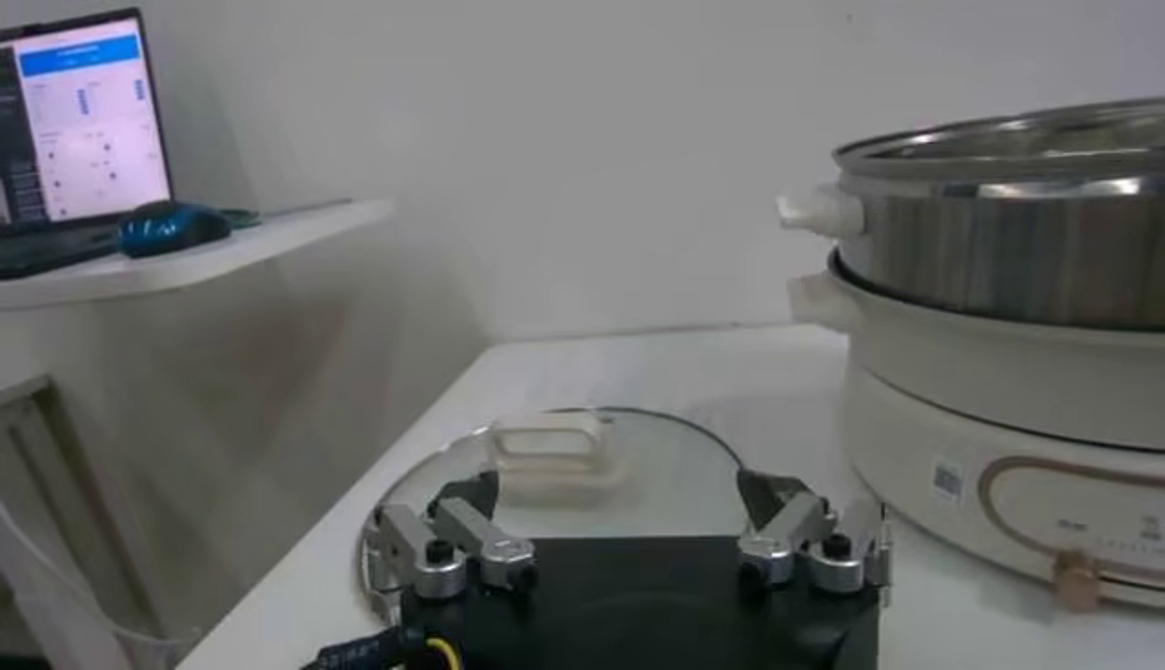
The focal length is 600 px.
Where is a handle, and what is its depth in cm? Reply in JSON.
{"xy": [820, 210], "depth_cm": 35.6}
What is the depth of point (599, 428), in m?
0.416
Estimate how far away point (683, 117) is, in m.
0.662
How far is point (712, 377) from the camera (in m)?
0.614
